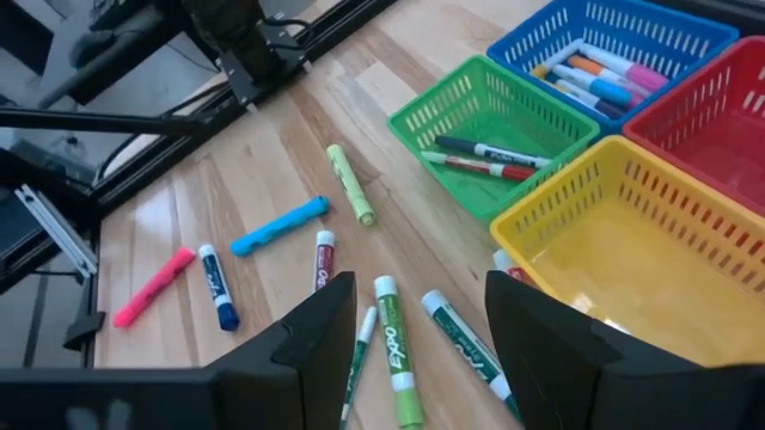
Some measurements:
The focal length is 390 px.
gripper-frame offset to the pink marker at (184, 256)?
Left: 24.9 cm, then down: 14.9 cm, then forward: 31.9 cm
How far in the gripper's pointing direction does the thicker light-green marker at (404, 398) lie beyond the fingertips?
11.8 cm
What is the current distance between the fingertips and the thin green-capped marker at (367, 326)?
22.9 cm
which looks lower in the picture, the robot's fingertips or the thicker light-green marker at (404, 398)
The thicker light-green marker at (404, 398)
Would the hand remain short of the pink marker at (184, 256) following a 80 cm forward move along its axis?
No
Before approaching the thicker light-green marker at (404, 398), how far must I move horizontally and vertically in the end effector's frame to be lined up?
Right: 0.4 cm, then down: 16.2 cm
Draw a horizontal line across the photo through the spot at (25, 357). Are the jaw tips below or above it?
Above
